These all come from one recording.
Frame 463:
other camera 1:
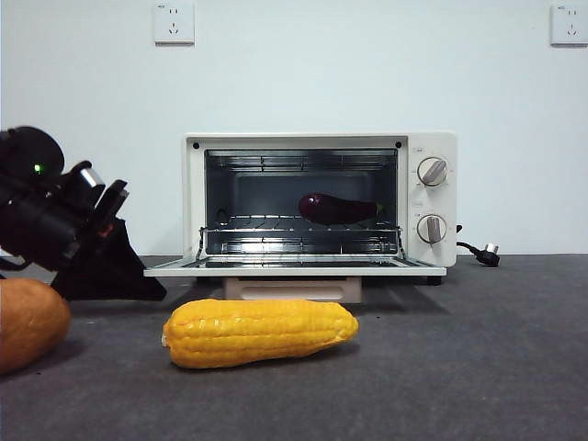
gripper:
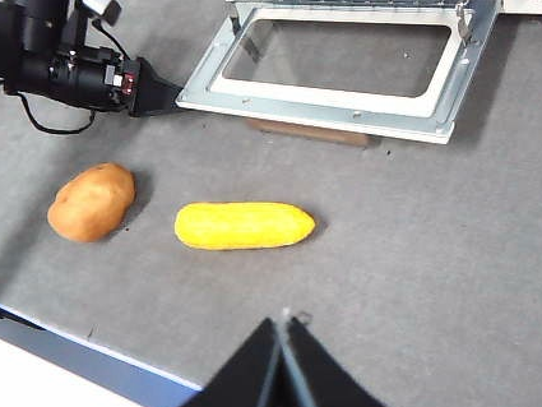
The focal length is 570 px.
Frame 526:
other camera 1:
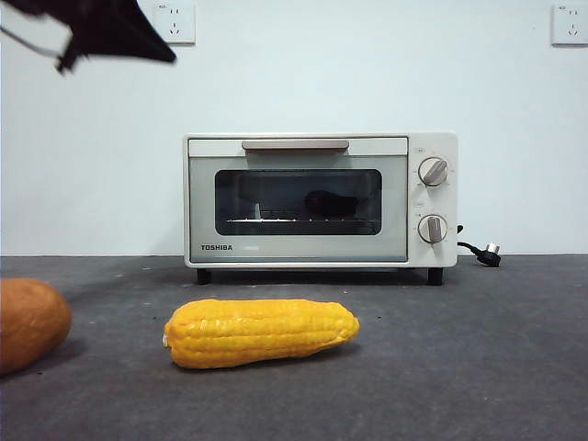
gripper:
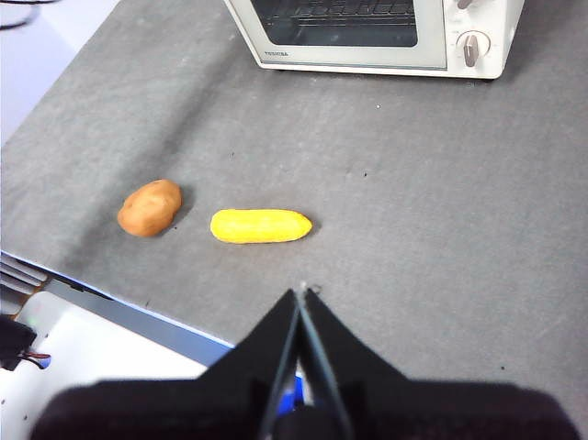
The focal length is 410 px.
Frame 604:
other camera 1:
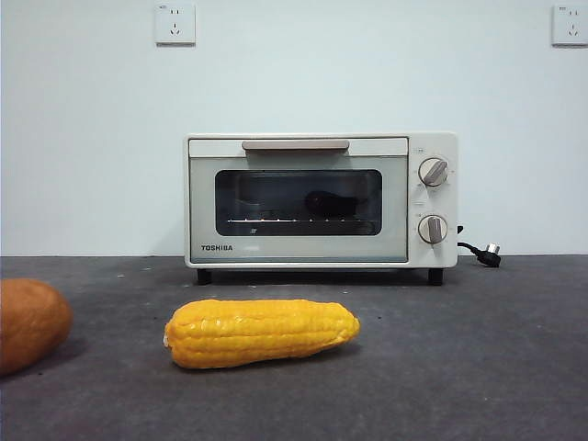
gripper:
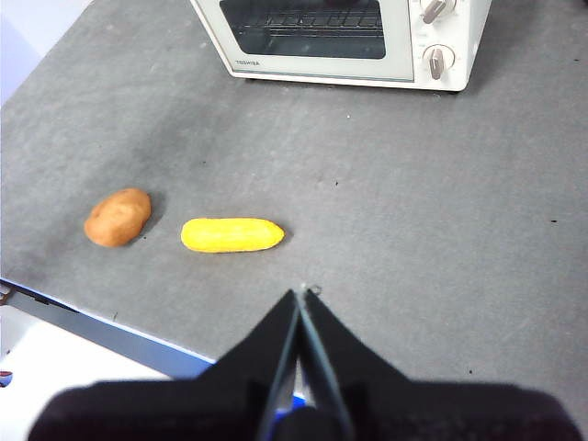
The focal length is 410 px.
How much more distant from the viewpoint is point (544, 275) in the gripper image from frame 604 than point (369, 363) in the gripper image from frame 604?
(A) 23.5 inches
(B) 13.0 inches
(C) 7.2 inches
(B) 13.0 inches

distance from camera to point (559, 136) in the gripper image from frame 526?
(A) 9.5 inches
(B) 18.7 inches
(B) 18.7 inches

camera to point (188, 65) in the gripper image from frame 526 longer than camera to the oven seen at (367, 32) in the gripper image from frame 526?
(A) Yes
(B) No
(A) Yes

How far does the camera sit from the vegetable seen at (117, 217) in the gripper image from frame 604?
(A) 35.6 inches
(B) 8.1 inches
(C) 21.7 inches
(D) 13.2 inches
(C) 21.7 inches

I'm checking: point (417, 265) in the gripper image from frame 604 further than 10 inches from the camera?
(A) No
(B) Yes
(B) Yes

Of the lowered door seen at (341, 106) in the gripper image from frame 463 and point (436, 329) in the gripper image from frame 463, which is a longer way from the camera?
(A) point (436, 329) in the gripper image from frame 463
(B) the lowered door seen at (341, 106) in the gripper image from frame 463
(B) the lowered door seen at (341, 106) in the gripper image from frame 463

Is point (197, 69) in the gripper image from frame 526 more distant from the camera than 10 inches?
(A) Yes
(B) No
(A) Yes

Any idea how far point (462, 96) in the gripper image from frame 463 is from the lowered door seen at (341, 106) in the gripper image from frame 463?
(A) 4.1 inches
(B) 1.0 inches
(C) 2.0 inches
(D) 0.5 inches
(A) 4.1 inches

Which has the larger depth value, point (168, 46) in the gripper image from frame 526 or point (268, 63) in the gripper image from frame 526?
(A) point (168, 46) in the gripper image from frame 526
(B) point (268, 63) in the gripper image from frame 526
(A) point (168, 46) in the gripper image from frame 526

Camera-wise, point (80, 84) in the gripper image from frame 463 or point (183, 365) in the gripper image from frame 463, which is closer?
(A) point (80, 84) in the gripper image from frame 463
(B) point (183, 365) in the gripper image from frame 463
(B) point (183, 365) in the gripper image from frame 463

